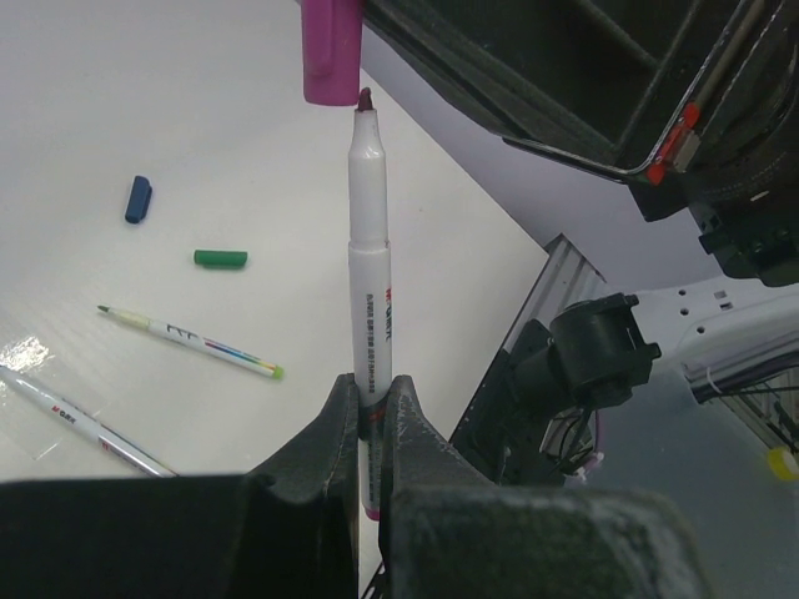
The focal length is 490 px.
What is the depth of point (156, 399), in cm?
32.5
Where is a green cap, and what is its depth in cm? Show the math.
Pixel: (209, 258)
Opposite edges: (193, 258), (246, 260)
Size in pixels = sqrt((246 - 193)^2 + (260 - 258)^2) = 53 px
Physical size ≈ 4.0 cm
Distance = focal length * physical size / size in pixels = 490 * 4.0 / 53 = 37.0 cm
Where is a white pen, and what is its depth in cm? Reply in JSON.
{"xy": [370, 255], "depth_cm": 11.0}
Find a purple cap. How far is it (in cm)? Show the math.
Pixel: (331, 21)
Opposite edges: (303, 53), (360, 53)
Size in pixels = 360 - 303 = 57 px
Physical size ≈ 1.0 cm
Distance = focal length * physical size / size in pixels = 490 * 1.0 / 57 = 8.6 cm
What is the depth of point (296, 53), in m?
0.593
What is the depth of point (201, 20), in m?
0.529
